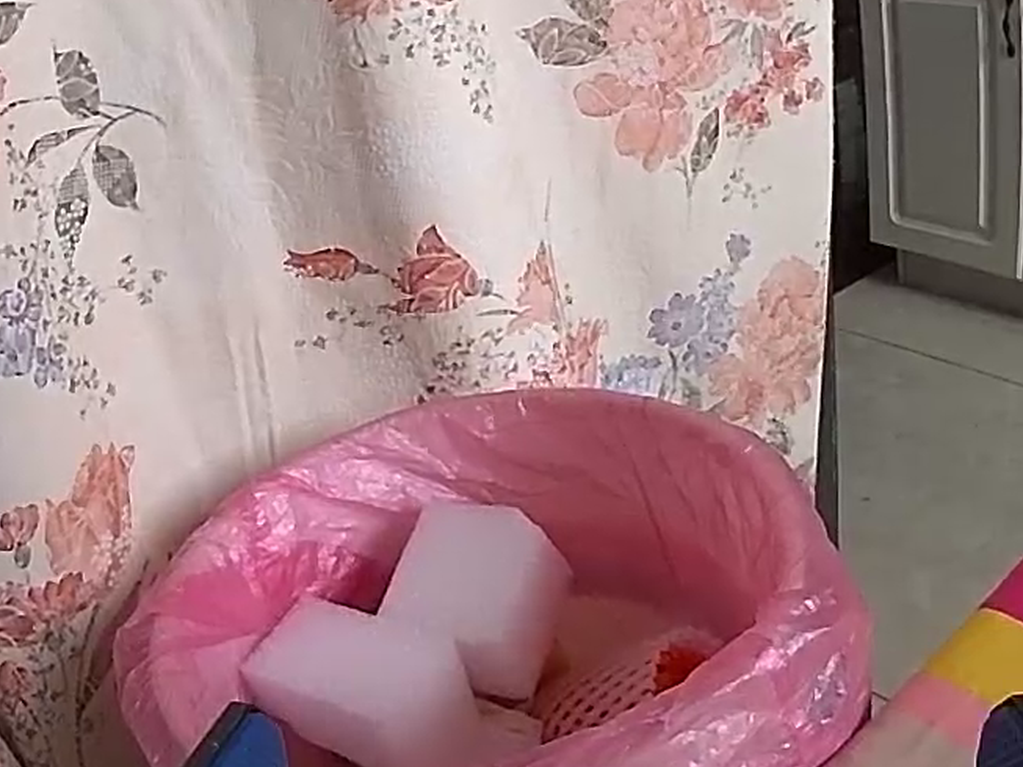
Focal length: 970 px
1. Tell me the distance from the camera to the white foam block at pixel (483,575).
I'd say 39.8 centimetres.
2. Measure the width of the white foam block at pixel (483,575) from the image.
My estimate is 7.3 centimetres.
